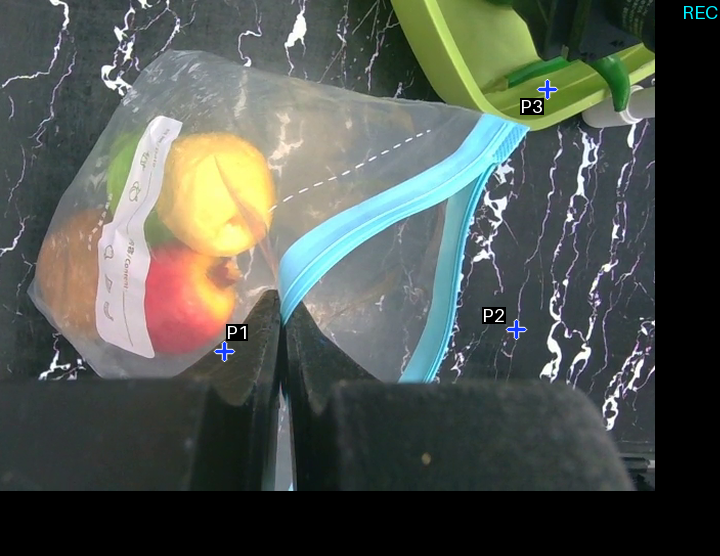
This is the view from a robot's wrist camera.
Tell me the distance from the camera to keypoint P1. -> The distance between the camera and keypoint P1 comes out to 92 mm.
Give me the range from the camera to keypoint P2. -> Keypoint P2 sits 477 mm from the camera.
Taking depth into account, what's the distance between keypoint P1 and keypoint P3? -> The real-world distance between keypoint P1 and keypoint P3 is approximately 421 mm.
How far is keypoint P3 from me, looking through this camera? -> The range from the camera to keypoint P3 is 414 mm.
